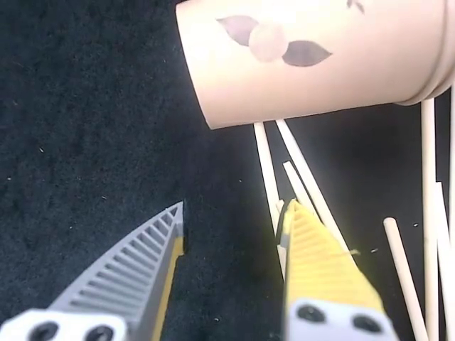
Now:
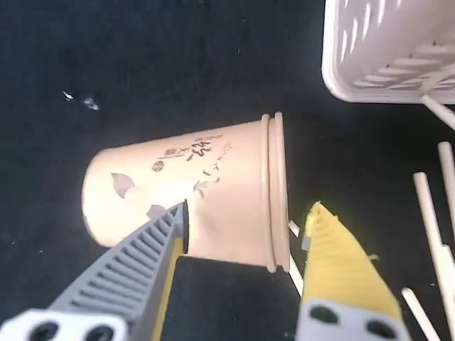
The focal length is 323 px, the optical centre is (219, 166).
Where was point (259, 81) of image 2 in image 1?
out of view
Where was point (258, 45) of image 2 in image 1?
out of view
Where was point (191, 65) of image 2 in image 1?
out of view
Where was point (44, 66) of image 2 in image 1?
out of view
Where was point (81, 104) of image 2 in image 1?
out of view
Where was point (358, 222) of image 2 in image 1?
[343, 131]
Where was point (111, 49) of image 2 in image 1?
out of view
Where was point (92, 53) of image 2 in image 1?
out of view
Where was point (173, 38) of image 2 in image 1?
out of view
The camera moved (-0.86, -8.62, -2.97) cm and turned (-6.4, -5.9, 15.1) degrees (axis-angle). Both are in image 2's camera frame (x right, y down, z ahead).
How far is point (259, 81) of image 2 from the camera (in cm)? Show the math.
In image 1: out of view, so can't triangulate
Estimated depth ≈ 19.2 cm
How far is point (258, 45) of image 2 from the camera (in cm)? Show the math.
In image 1: out of view, so can't triangulate
Estimated depth ≈ 19.1 cm
